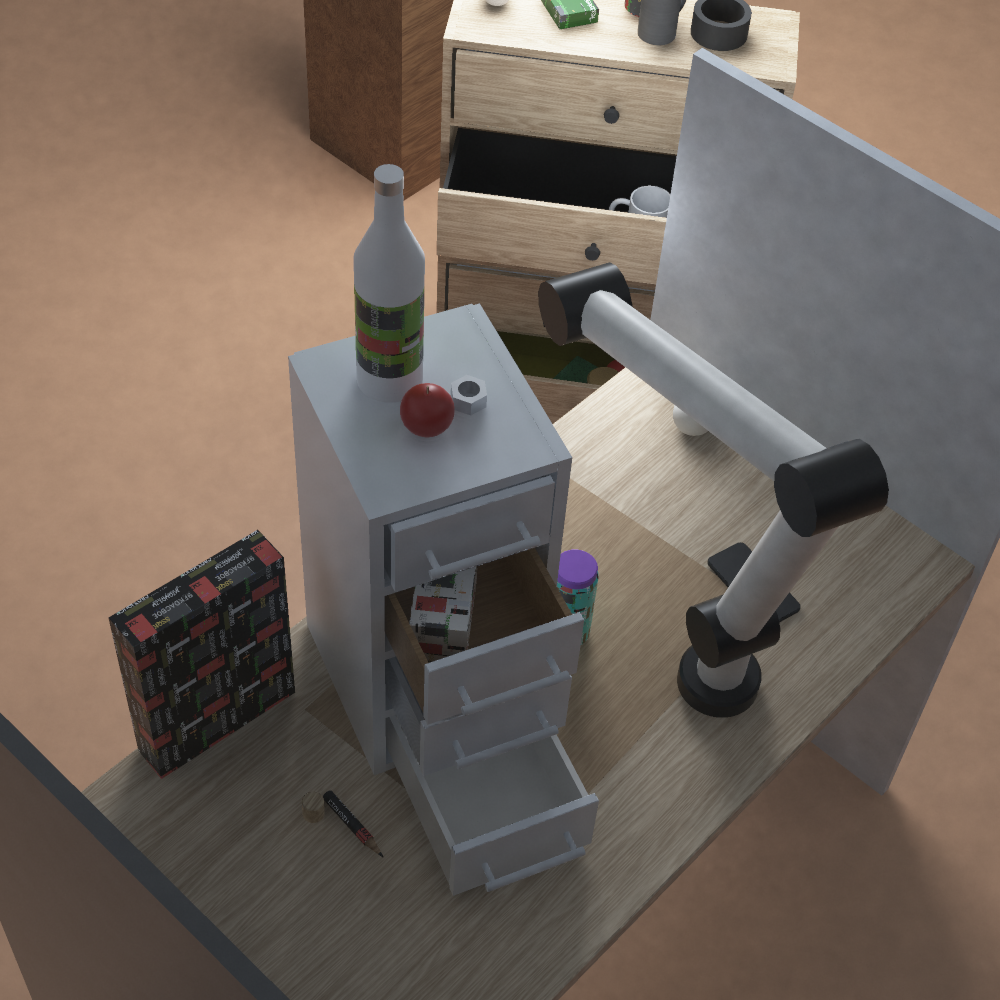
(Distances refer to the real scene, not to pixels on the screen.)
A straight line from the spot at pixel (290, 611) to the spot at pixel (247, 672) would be 102 centimeters long.
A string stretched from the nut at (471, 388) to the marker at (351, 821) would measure 61 centimeters.
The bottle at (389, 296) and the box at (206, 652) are 56 centimeters apart.
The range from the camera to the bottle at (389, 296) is 181 centimeters.
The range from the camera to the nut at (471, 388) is 195 centimeters.
